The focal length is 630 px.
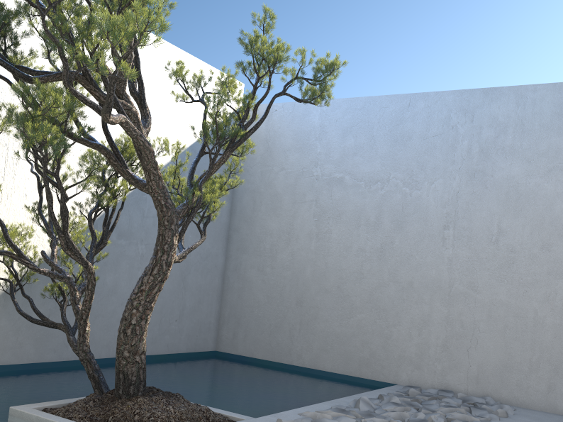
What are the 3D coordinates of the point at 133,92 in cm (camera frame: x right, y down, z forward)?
(-89, -71, 382)

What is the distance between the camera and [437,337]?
18.3 feet

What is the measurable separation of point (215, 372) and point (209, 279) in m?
1.33

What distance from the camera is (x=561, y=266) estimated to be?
512 centimetres

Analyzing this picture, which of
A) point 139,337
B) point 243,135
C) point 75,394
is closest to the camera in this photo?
point 139,337

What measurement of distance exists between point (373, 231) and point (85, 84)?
3404 millimetres

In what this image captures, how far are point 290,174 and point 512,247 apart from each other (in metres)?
2.40

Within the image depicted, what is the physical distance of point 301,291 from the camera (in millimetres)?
6385

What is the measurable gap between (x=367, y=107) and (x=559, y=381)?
10.1 ft

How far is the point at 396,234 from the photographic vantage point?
5936 millimetres

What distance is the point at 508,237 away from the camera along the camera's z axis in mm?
5386

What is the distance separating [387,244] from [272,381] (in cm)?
169

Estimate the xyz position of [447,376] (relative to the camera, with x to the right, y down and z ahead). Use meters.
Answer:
(1.47, 1.47, 5.47)

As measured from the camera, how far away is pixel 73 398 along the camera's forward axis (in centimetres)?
382

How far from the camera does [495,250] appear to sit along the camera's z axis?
5.42 meters

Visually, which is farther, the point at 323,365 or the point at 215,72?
the point at 215,72

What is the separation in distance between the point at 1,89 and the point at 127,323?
2.26 metres

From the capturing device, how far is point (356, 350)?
597cm

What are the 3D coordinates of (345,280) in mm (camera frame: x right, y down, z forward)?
(632, 685, 6141)

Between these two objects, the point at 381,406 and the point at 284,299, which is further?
the point at 284,299

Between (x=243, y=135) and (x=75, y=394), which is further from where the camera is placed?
(x=75, y=394)

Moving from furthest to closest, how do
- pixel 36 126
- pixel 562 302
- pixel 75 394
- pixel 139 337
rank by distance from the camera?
pixel 562 302 → pixel 75 394 → pixel 139 337 → pixel 36 126

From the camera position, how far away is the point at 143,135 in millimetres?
3621
